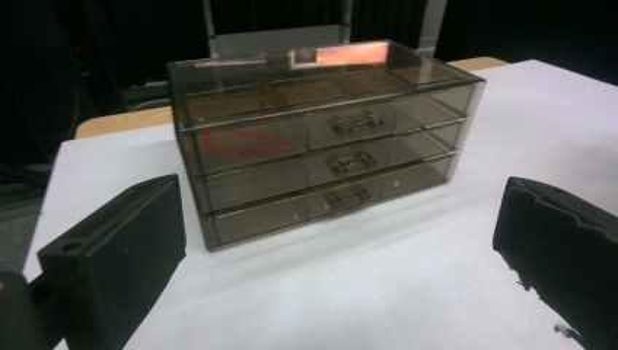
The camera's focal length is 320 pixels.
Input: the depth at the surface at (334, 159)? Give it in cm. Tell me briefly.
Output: From the viewpoint of this photo, the surface at (334, 159) is 23.6 cm away.
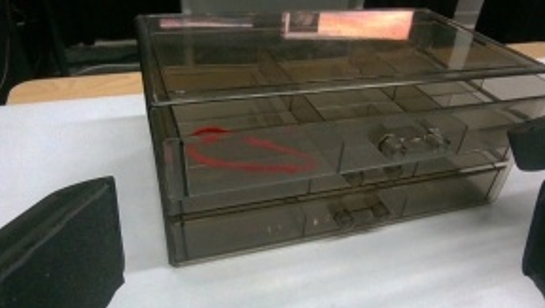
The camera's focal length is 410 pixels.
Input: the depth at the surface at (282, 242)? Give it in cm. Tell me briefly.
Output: From the viewpoint of this photo, the surface at (282, 242) is 24.9 cm away.
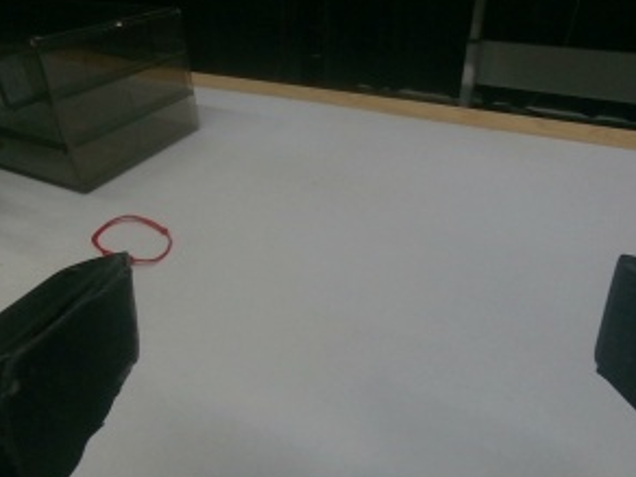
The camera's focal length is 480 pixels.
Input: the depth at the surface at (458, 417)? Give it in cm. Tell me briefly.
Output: From the viewpoint of this photo, the surface at (458, 417) is 18.9 cm away.
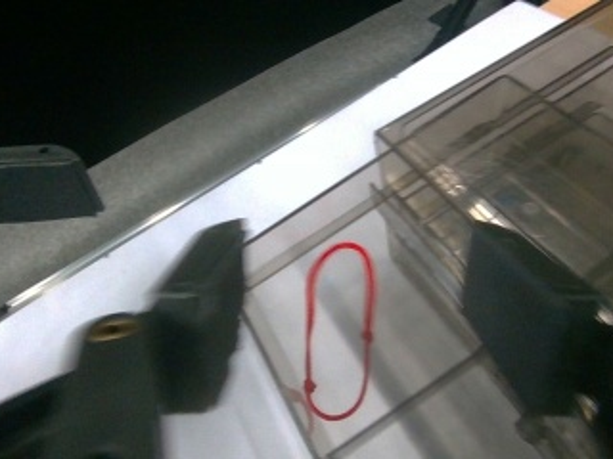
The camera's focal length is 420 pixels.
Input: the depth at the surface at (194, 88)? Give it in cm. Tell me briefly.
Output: From the viewpoint of this photo, the surface at (194, 88) is 114.1 cm away.
